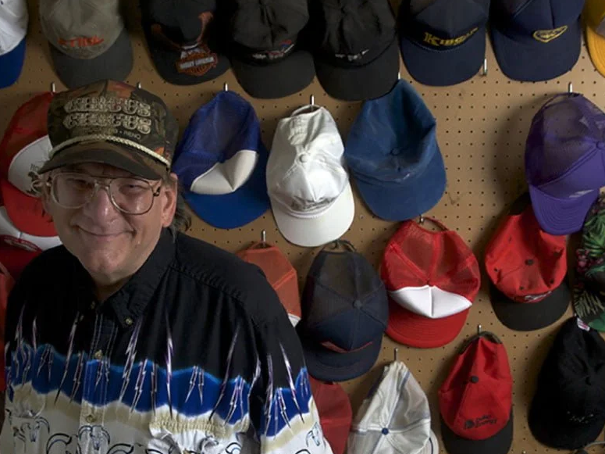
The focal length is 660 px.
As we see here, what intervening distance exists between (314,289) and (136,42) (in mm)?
812

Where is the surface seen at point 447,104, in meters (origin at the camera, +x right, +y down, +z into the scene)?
(0.40, -0.33, 1.81)

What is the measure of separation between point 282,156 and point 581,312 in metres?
0.96

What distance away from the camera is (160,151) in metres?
0.94

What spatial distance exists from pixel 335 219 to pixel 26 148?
0.81 meters

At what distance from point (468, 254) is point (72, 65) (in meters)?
1.17

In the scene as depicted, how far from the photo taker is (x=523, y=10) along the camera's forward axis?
1.69 m

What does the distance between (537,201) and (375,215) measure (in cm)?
43

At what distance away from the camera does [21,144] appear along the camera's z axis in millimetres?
1723

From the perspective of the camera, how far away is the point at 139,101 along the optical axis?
37.1 inches

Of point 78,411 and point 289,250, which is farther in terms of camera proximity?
point 289,250

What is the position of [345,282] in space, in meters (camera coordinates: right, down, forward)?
(0.12, 0.15, 1.78)

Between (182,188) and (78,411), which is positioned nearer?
(78,411)

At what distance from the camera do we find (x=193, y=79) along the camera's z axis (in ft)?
5.84

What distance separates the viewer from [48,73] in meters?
1.82

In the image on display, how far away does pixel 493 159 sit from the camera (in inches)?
72.0

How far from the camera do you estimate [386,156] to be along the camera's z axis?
1.78 meters

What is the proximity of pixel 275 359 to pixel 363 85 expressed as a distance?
1.00m

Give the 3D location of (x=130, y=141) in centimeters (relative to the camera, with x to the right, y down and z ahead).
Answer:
(-23, -11, 91)

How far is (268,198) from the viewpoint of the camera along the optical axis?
1808 mm
